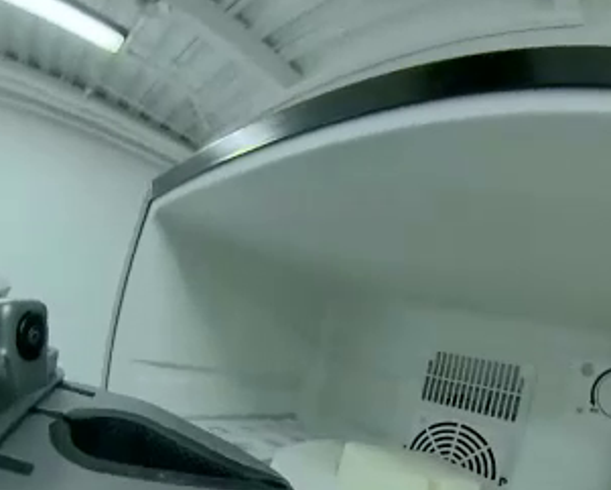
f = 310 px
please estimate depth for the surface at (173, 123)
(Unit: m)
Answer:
Approximately 3.97 m.
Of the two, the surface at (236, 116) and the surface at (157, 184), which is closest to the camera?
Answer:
The surface at (157, 184).
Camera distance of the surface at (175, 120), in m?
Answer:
Approximately 3.91 m.
